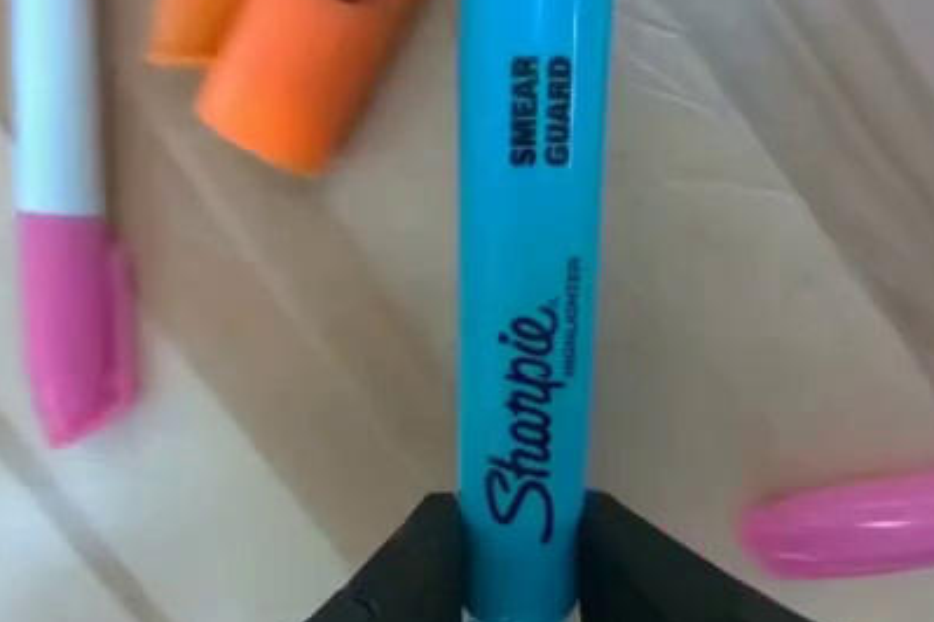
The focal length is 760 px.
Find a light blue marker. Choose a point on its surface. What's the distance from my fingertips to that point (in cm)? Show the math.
Where the fingertips would meet: at (517, 515), depth ≈ 10.9 cm
Light blue marker: at (530, 242), depth ≈ 8.7 cm
Ahead = object depth − fingertip depth = 8.7 − 10.9 = -2.2 cm
Right of the fingertips ≈ -0.1 cm
Down from the fingertips ≈ -3.5 cm
Straight-line distance = √(ahead² + right² + down²) = √((-2.2)² + (-0.1)² + (-3.5)²) = 4.1 cm
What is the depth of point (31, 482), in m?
0.14
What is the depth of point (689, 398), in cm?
11.2
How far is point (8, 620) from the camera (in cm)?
15.0
